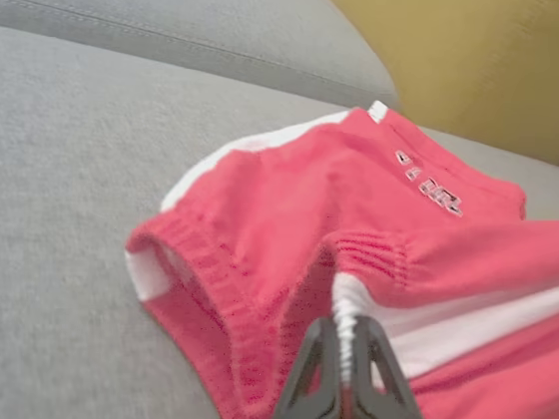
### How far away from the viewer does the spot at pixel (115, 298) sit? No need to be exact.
~19 cm

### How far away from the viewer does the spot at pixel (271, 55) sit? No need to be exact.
~58 cm

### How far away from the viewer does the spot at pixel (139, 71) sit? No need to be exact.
~34 cm

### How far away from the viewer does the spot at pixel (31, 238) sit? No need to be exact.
~20 cm

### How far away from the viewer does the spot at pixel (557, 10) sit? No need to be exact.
~60 cm

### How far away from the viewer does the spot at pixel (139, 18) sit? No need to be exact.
~51 cm

